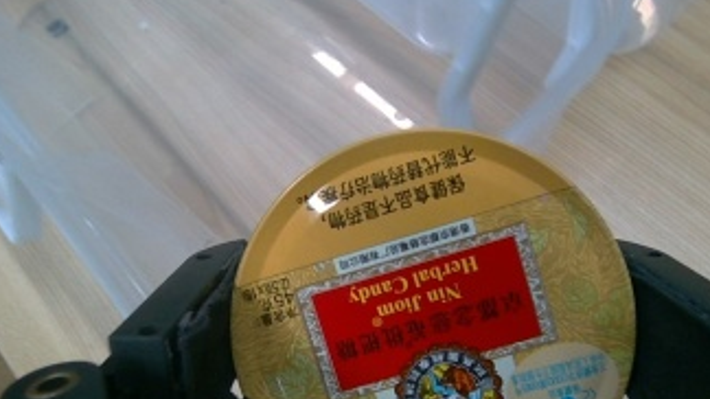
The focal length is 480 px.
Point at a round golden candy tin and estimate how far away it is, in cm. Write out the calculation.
Location: (434, 325)
Edge pixels: (233, 313), (632, 313)
Apparent size = 632 - 233 = 399 px
Real size ≈ 6.5 cm
Depth = focal length × real size / apparent size = 480 × 6.5 / 399 = 7.8 cm
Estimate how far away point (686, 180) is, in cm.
23.5
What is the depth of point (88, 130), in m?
0.275
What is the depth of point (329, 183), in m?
0.077
